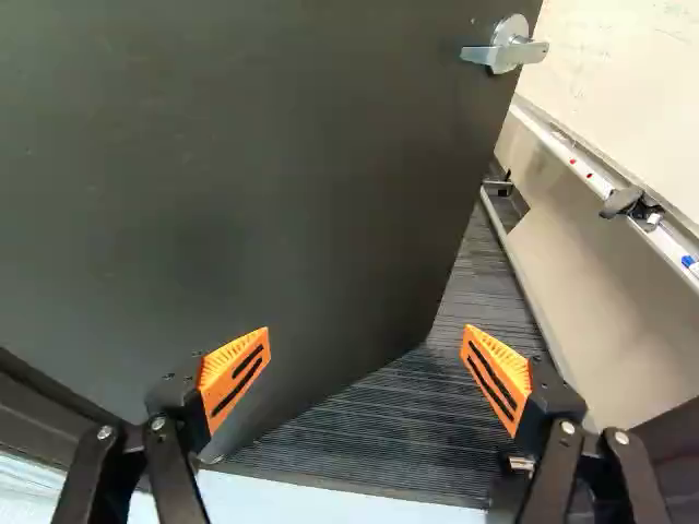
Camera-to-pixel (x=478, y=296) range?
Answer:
53.3in
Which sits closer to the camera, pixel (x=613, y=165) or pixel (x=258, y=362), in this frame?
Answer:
pixel (x=258, y=362)
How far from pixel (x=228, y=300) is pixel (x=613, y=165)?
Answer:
44.5in
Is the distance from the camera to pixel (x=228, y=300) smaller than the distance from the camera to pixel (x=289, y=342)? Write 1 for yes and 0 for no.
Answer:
1
